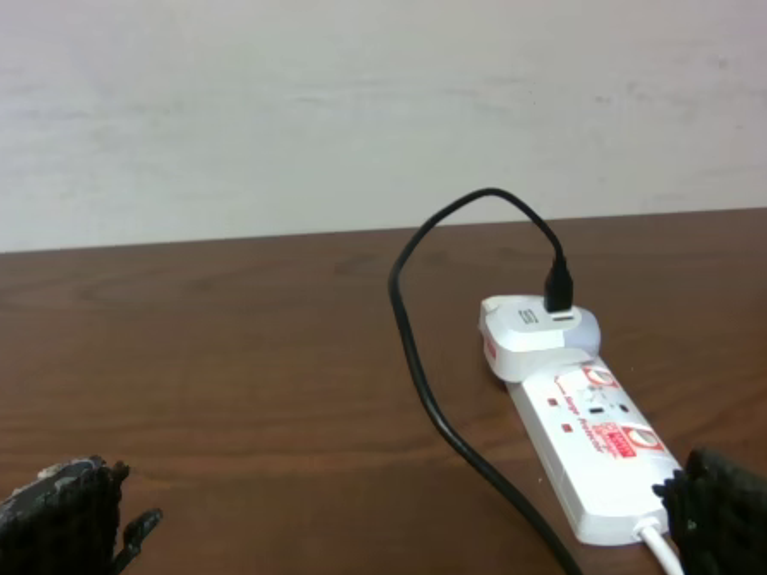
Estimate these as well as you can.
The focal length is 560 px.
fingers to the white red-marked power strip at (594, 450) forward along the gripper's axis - 165 millimetres
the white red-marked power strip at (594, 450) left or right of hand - Right
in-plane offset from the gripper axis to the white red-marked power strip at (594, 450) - 110 millimetres to the right, 121 millimetres down
